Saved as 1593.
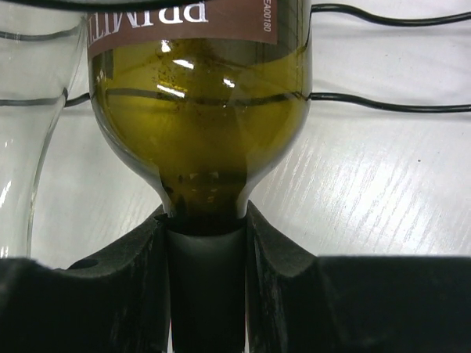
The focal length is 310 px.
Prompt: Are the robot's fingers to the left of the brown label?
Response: yes

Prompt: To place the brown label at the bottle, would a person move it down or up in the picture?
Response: down

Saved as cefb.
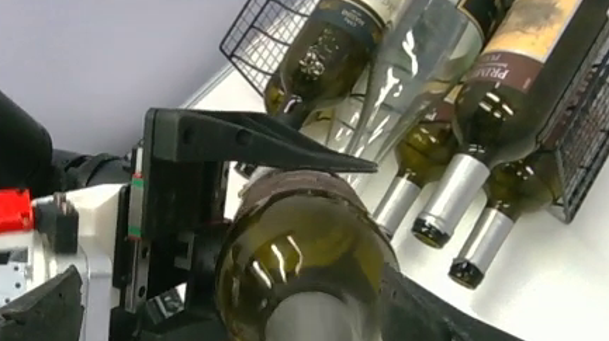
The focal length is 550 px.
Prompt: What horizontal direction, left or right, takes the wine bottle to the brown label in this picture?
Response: right

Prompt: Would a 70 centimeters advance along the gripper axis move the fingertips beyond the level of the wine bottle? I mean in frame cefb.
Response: yes

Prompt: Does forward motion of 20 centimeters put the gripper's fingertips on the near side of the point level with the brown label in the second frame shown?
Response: yes

